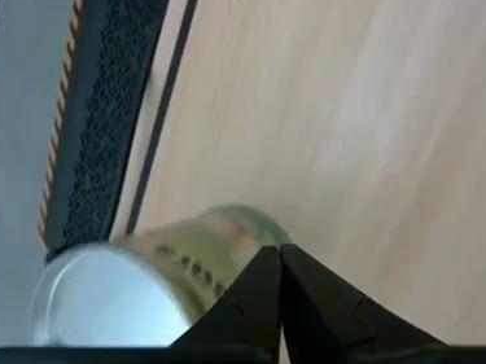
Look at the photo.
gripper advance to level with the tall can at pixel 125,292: 19 mm.
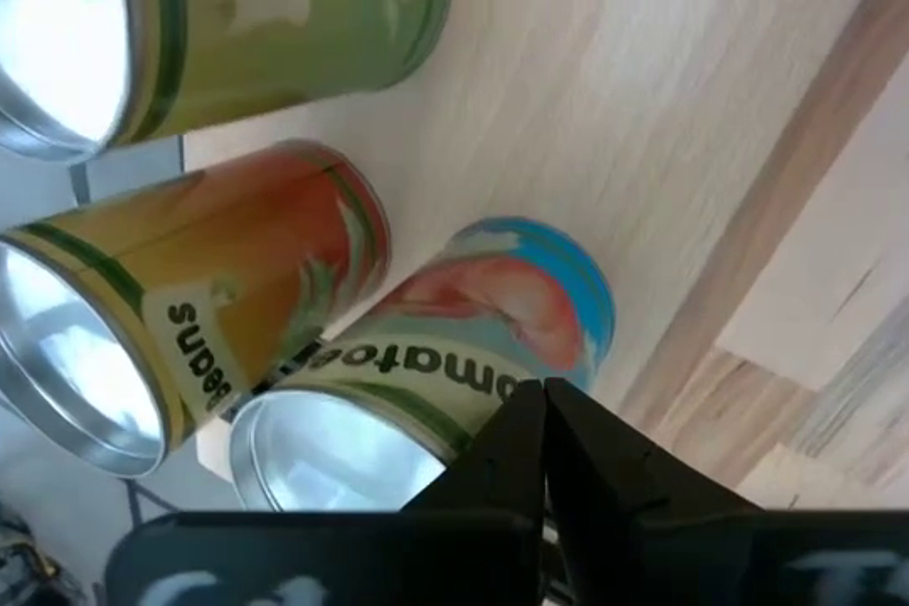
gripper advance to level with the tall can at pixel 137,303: 15 mm.
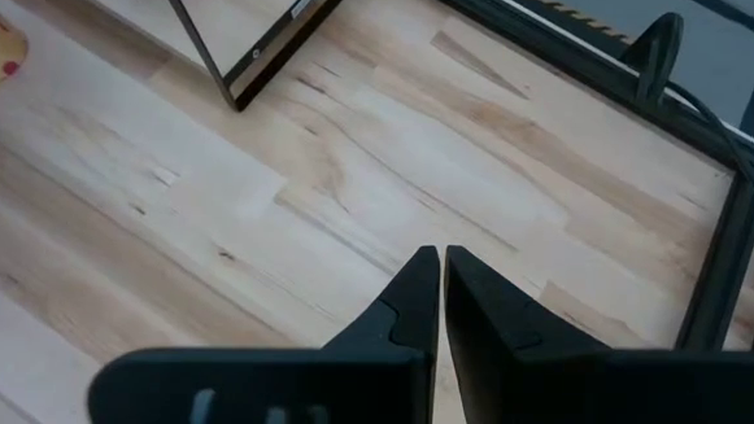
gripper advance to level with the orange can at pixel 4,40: 255 mm.
